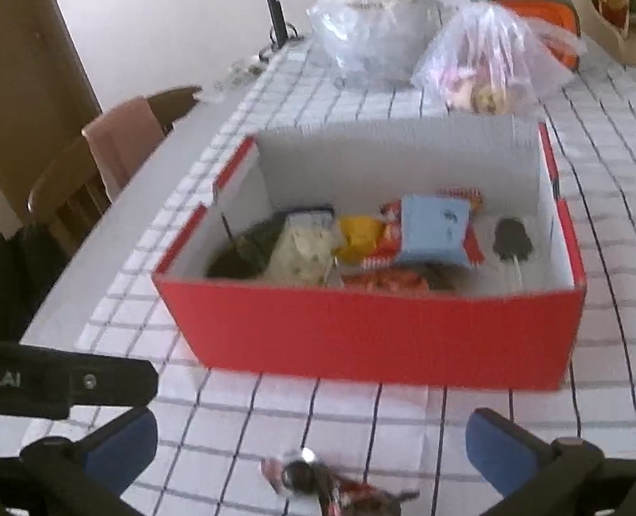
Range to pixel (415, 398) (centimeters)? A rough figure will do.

Pixel (415, 398) sits about 32 centimeters away.

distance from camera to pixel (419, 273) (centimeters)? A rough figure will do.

The camera is 35 centimeters from pixel (419, 273).

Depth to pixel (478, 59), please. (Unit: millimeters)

577 millimeters, roughly.

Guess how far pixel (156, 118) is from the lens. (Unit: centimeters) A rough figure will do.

Somewhere near 92 centimeters.

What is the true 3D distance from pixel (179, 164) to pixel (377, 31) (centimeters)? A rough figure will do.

~35 centimeters

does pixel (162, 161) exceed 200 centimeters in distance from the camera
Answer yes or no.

no

